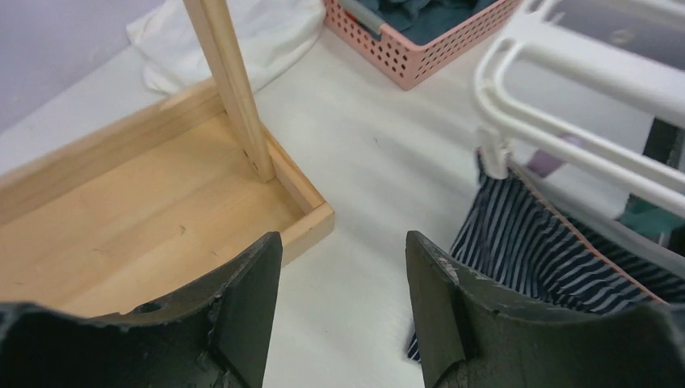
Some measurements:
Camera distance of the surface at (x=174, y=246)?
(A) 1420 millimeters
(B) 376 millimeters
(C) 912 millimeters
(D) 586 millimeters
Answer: (B)
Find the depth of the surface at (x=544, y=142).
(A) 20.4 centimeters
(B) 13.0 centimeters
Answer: (A)
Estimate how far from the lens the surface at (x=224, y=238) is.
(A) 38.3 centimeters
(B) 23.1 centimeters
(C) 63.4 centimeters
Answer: (A)
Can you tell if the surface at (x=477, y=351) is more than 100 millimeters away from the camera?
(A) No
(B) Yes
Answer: (A)
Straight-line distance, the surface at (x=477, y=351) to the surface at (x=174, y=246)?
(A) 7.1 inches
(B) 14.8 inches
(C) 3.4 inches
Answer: (B)
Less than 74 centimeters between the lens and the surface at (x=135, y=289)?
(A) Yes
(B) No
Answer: (A)
